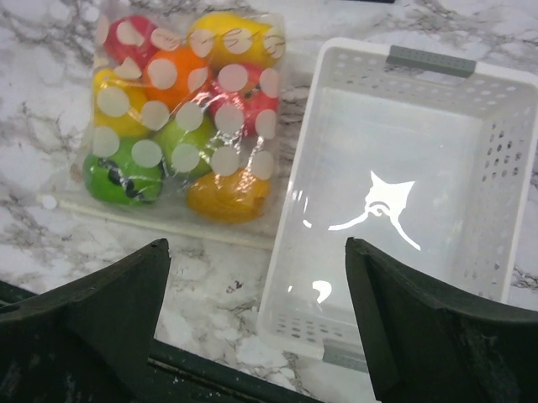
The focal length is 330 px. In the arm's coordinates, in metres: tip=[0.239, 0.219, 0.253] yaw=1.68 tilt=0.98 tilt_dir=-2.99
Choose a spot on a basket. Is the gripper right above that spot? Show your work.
Basket: pixel (417, 146)
Spot straight below the gripper: (278, 244)
Error right in the image ≈ 0.159 m
Error up in the image ≈ 0.108 m
Image right, in the arm's axes = (cos(yaw), sin(yaw)) = (cos(1.68), sin(1.68)) = (-0.109, 0.994)
Image up, in the arm's axes = (-sin(yaw), cos(yaw)) = (-0.994, -0.109)
Move = error right × image right + error up × image up = 0.159 × (-0.109, 0.994) + 0.108 × (-0.994, -0.109) = (-0.125, 0.146) m
Goal = tip + move = (0.239, 0.219) + (-0.125, 0.146) = (0.114, 0.365) m
Distance to move = √((-0.125)² + 0.146²) = 0.192 m
Lined up (within 0.02 m)? 0.192 ≥ 0.02, so no
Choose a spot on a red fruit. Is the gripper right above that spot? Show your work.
Red fruit: pixel (247, 87)
Spot straight below the gripper: (278, 244)
Error right in the image ≈ -0.028 m
Error up in the image ≈ 0.156 m
Image right, in the arm's axes = (cos(yaw), sin(yaw)) = (cos(1.68), sin(1.68)) = (-0.109, 0.994)
Image up, in the arm's axes = (-sin(yaw), cos(yaw)) = (-0.994, -0.109)
Move = error right × image right + error up × image up = -0.028 × (-0.109, 0.994) + 0.156 × (-0.994, -0.109) = (-0.152, -0.045) m
Goal = tip + move = (0.239, 0.219) + (-0.152, -0.045) = (0.087, 0.174) m
Distance to move = √((-0.152)² + (-0.045)²) = 0.159 m
Lined up (within 0.02 m)? 0.159 ≥ 0.02, so no
